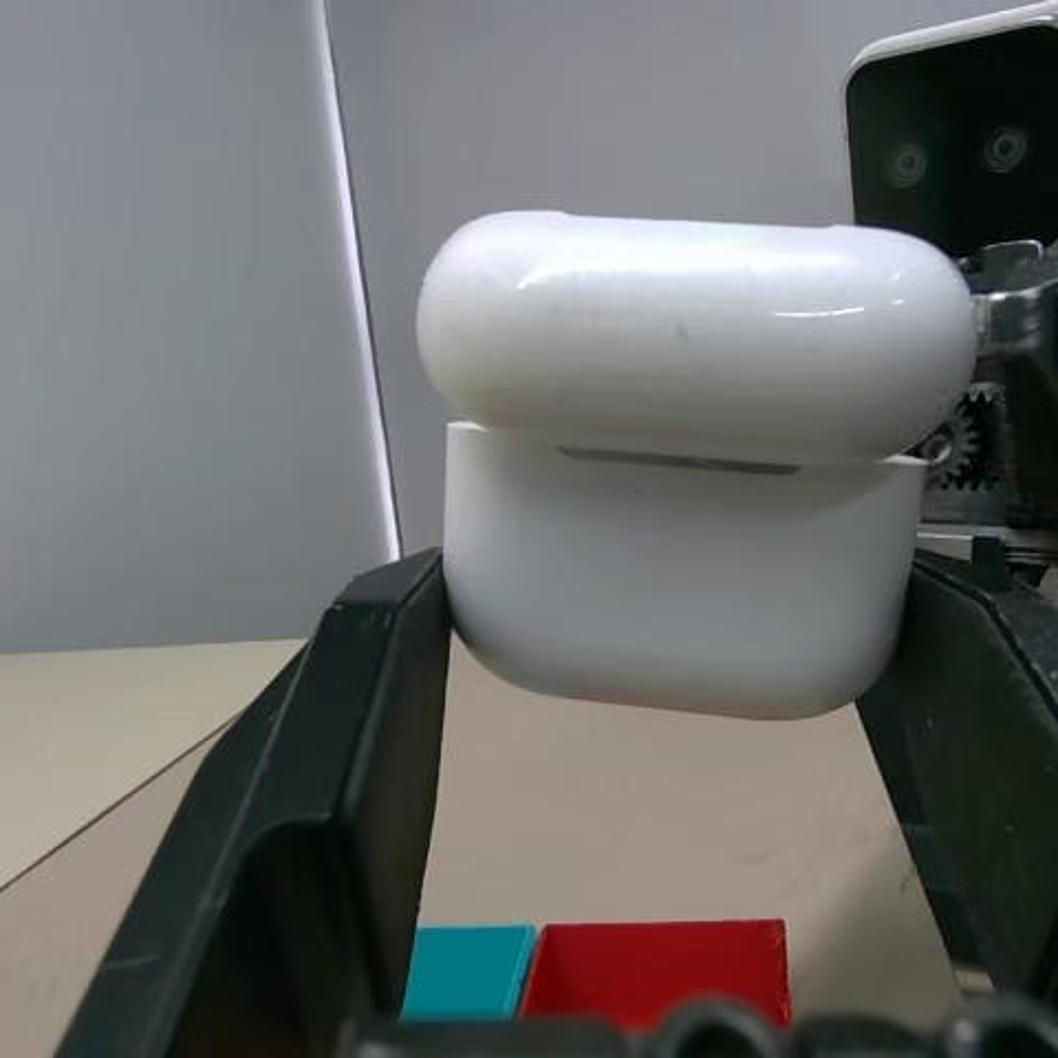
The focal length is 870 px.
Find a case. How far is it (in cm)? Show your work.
Position in the image: (684, 552)
Opposite edges: (676, 708), (702, 224)
Size in pixels = √((702 - 676)² + (708 - 224)²) = 485 px
True size ≈ 4.9 cm
Depth = focal length × true size / size in pixels = 870 × 4.9 / 485 = 8.8 cm
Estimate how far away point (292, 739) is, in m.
0.064
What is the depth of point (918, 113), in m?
0.170
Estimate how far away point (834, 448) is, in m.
0.076
